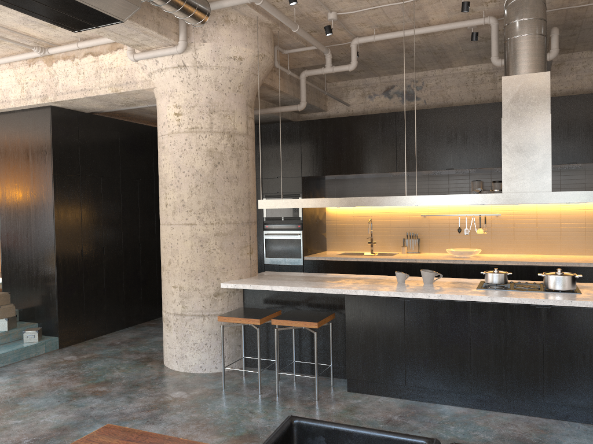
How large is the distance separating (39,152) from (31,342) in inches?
91.6

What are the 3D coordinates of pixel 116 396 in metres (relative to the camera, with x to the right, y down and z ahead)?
(-1.65, 1.61, 4.73)

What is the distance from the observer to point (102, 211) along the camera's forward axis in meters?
7.05

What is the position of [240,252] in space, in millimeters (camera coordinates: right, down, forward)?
(-602, 330, 5473)

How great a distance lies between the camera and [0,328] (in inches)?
240

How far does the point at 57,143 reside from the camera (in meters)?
6.37

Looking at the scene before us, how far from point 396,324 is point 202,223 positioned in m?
2.20

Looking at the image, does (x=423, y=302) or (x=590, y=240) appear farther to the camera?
(x=590, y=240)

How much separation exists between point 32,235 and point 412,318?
484 centimetres

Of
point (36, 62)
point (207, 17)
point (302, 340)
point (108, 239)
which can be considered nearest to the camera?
point (207, 17)

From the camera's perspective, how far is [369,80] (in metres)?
8.38

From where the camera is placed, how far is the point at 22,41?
5.86m

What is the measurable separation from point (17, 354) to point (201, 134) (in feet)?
10.9

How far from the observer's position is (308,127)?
25.4ft

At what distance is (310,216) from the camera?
8.11m

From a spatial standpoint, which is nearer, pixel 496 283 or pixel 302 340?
pixel 496 283

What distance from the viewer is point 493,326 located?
164 inches

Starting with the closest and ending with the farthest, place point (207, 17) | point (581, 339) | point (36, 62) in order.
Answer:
1. point (581, 339)
2. point (207, 17)
3. point (36, 62)

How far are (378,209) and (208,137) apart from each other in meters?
3.87

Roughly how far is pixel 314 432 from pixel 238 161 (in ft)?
11.8

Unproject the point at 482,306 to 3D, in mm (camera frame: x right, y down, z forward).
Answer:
(1524, 690, 4202)

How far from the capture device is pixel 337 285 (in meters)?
4.93

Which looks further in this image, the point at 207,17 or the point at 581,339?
the point at 207,17
